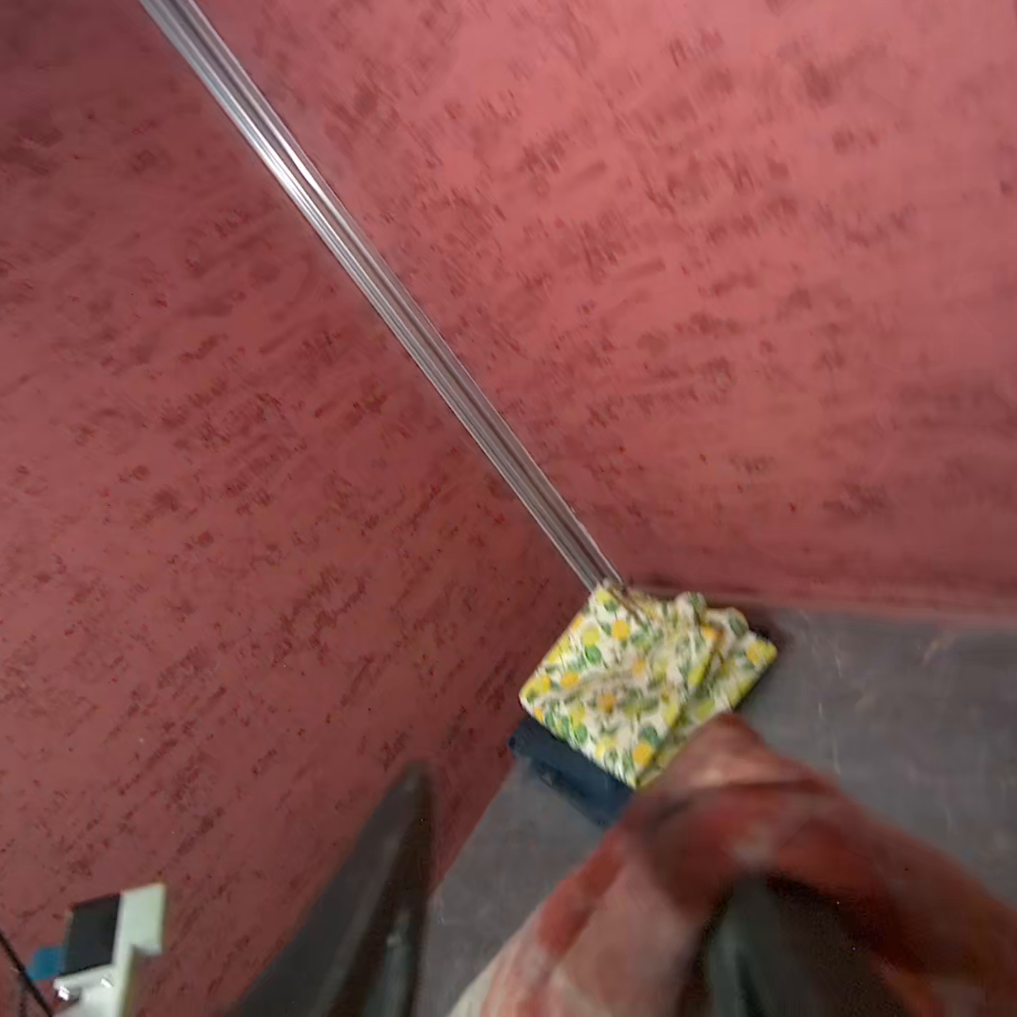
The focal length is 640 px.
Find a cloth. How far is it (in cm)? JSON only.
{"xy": [652, 662], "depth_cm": 66.9}
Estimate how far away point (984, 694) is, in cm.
49.9
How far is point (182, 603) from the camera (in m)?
0.651
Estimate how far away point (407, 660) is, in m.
0.781
